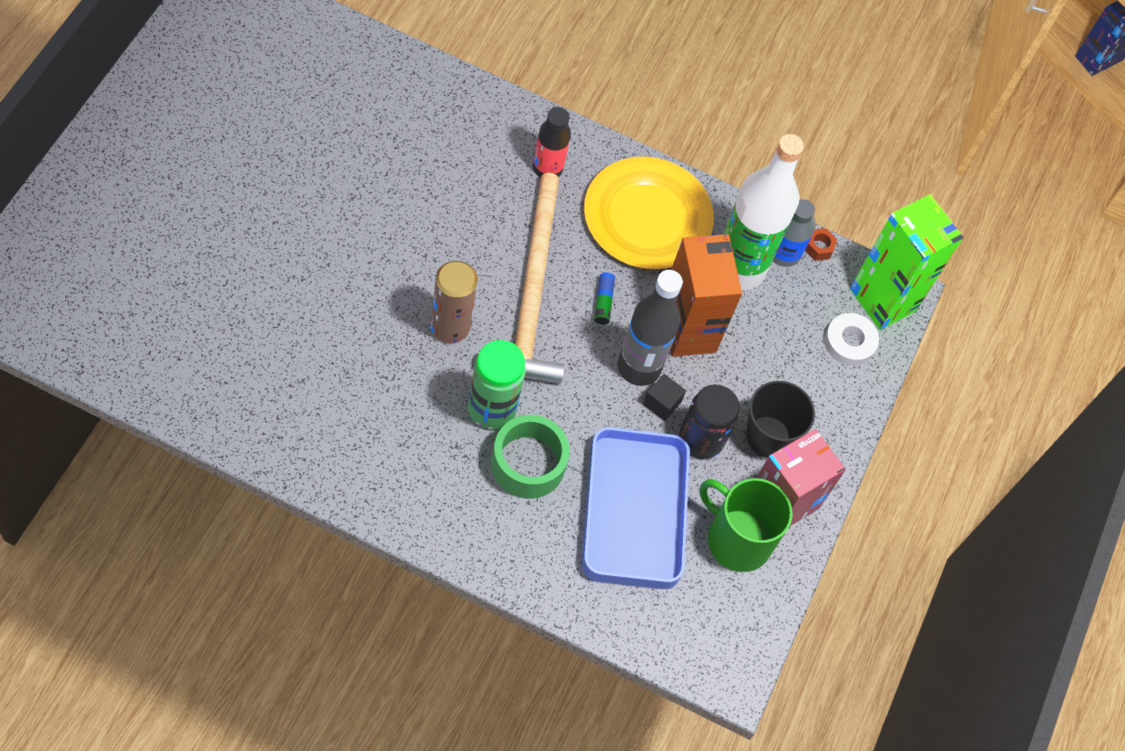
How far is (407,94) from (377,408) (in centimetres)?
49.3

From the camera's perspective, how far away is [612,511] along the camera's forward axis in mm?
2210

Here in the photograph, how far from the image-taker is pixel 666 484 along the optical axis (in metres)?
2.235

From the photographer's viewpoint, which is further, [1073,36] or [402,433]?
[1073,36]

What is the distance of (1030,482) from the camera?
2.688 meters

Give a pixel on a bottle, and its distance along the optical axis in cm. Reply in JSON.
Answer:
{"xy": [796, 235], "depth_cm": 233.5}

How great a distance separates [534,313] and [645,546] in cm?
34.7

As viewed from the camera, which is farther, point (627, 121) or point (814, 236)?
point (627, 121)

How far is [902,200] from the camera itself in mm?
3443

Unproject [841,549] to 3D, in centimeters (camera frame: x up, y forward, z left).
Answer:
(-31.0, 309.4, -49.8)

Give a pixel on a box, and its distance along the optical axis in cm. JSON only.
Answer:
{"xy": [905, 261], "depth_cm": 224.5}

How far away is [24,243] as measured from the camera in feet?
7.482

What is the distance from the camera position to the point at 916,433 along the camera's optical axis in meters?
3.215

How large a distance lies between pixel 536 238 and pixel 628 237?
134mm

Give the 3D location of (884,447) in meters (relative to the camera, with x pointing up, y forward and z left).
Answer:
(-0.132, 3.195, -0.594)

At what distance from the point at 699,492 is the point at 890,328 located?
0.377m

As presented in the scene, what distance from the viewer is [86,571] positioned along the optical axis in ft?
9.544

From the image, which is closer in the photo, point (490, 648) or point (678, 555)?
point (678, 555)

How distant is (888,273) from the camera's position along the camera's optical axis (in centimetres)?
229.5
